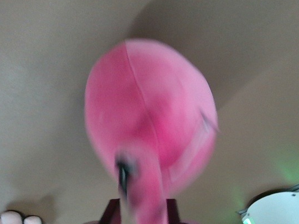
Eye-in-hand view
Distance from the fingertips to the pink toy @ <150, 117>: eight centimetres.
